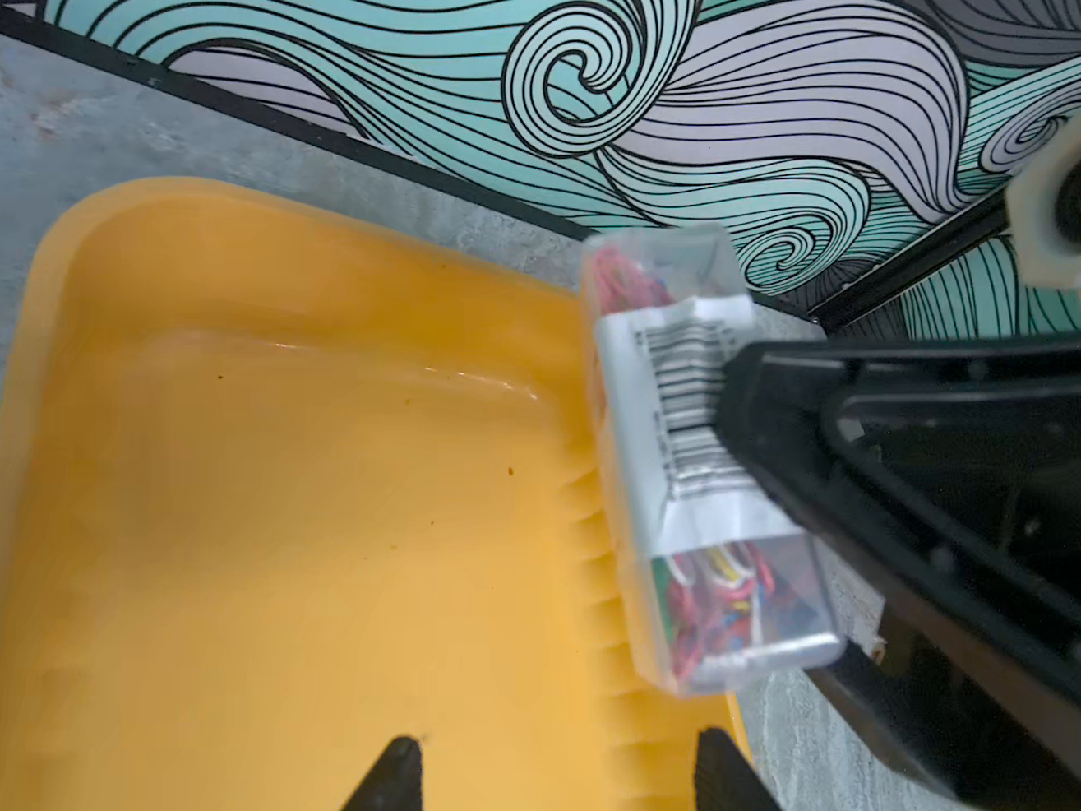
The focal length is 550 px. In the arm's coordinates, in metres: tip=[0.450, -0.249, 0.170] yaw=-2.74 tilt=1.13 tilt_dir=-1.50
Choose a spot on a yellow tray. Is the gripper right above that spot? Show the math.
Yellow tray: pixel (291, 551)
Spot straight below the gripper: (321, 778)
Offset right in the image ≈ -0.028 m
Offset up in the image ≈ 0.075 m
Image right, in the arm's axes = (cos(yaw), sin(yaw)) = (cos(-2.74), sin(-2.74)) = (-0.920, -0.391)
Image up, in the arm's axes = (-sin(yaw), cos(yaw)) = (0.391, -0.920)
Move = offset right × image right + offset up × image up = -0.028 × (-0.920, -0.391) + 0.075 × (0.391, -0.920) = (0.055, -0.058) m
Goal = tip + move = (0.450, -0.249) + (0.055, -0.058) = (0.505, -0.307) m
Length of the move = √(0.055² + (-0.058)²) = 0.080 m
Lined up (within 0.02 m)? 0.080 ≥ 0.02, so no
